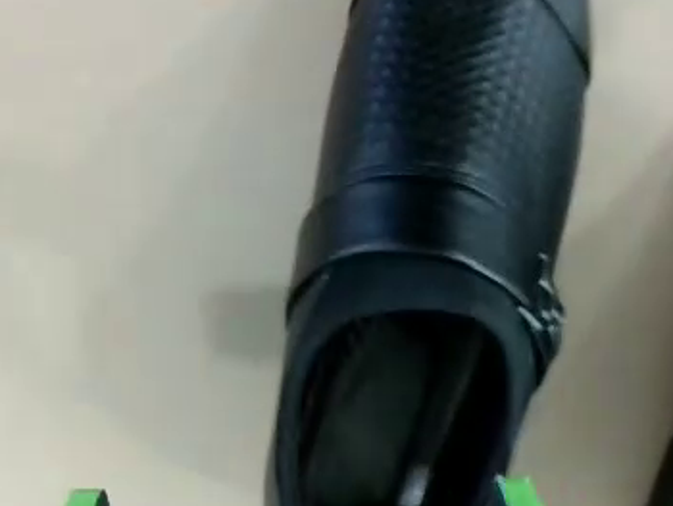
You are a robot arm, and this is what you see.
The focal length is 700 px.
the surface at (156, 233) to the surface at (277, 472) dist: 11 cm
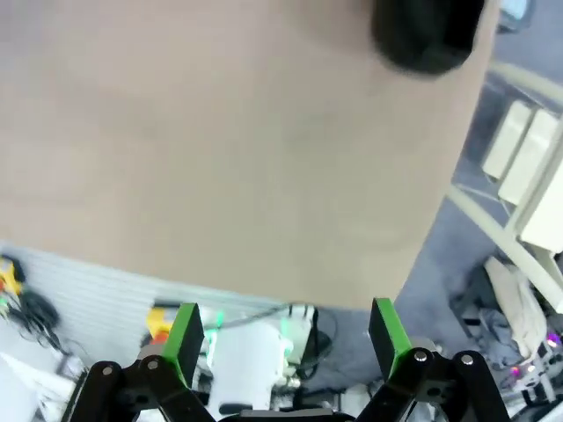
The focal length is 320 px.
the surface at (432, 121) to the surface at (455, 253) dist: 145 cm
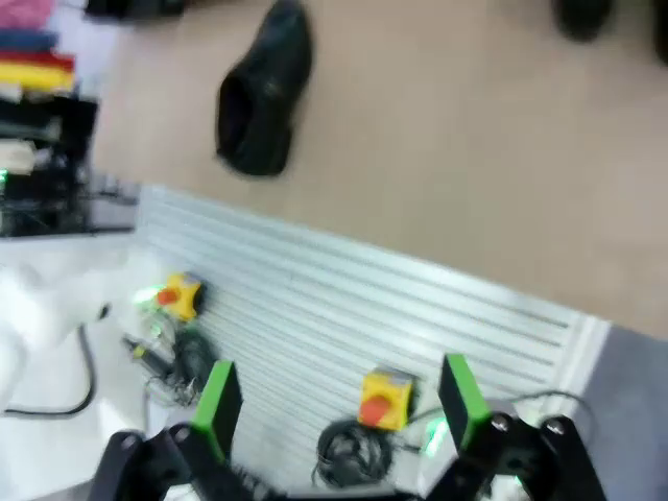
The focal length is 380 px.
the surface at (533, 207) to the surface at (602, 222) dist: 8 cm
